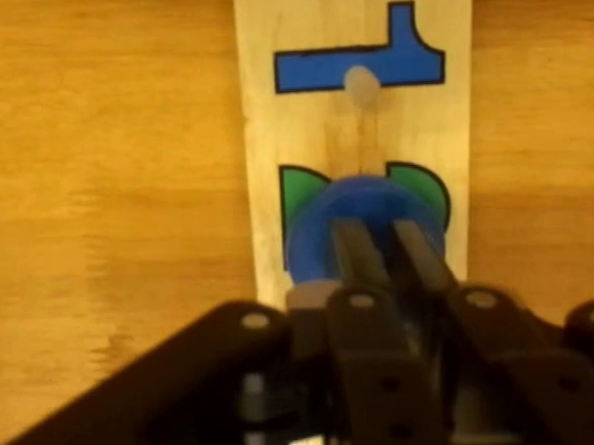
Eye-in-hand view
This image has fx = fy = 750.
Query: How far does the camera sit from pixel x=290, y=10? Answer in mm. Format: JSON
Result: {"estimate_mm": 178}
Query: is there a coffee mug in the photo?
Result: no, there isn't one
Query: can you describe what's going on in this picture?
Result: a dark gripper is reaching in from the bottom of the view and seems to be holding a round blue piece over a pale wooden board. the board has a blue number 1 and a green shape painted on it, plus a small peg sticking up. it all sits on a warm brown wood-grain surface.
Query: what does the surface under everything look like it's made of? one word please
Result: wood
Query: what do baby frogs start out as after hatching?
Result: they start out as tadpoles.
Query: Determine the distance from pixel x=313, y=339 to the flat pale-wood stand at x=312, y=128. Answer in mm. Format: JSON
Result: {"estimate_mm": 74}
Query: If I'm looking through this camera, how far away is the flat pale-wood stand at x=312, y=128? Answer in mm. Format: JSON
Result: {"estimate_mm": 187}
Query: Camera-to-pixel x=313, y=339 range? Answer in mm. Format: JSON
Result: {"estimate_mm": 127}
